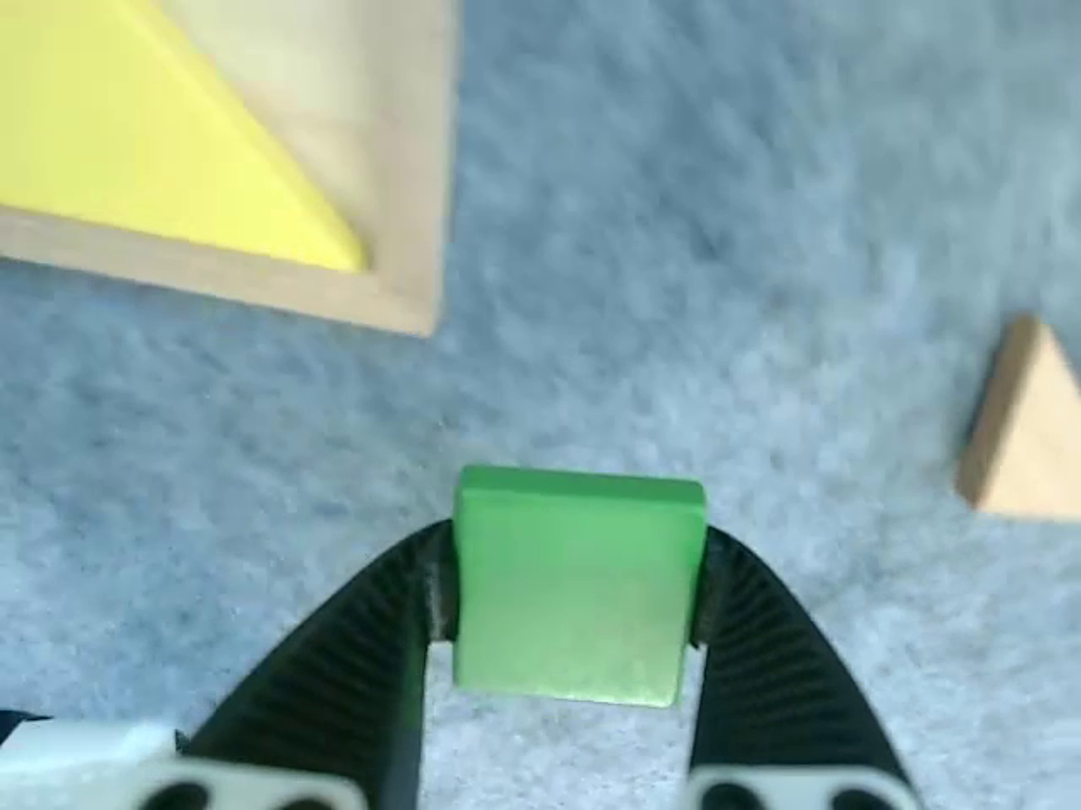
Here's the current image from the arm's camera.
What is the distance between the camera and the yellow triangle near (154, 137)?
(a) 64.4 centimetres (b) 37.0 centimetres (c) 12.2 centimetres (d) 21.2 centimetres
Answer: c
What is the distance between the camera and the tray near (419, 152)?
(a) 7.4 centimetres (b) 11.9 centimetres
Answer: b
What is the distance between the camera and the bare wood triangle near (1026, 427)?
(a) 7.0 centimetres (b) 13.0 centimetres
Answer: b
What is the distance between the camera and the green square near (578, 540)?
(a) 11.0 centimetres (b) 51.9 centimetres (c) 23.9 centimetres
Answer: a
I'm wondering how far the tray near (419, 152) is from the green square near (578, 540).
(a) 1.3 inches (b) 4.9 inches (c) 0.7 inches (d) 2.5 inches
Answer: d
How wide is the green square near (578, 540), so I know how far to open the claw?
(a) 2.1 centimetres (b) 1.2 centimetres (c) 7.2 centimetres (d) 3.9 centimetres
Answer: d
